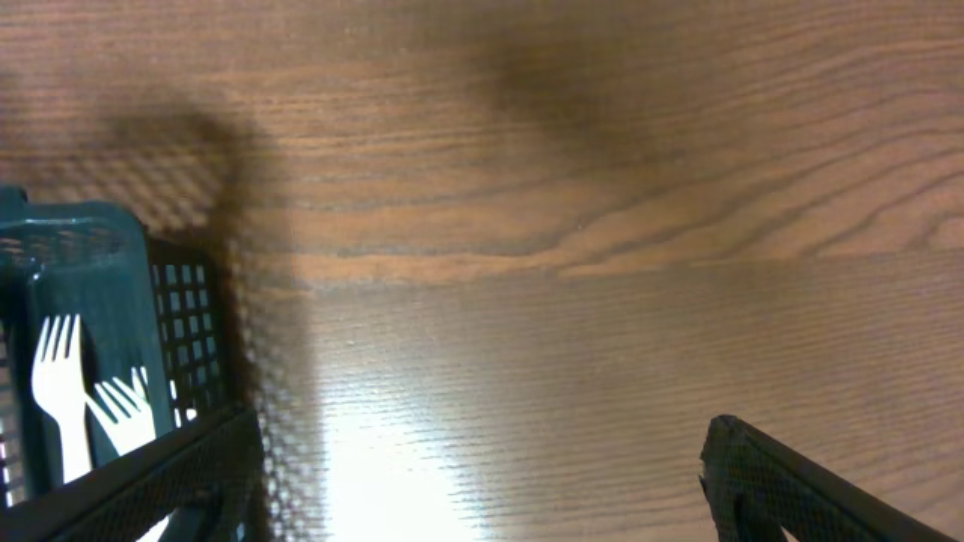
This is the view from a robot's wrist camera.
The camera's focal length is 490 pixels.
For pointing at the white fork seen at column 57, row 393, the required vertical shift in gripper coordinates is down.
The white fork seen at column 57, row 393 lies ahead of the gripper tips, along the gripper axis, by 13.2cm.
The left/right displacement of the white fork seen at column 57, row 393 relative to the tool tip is 22.3cm to the left.
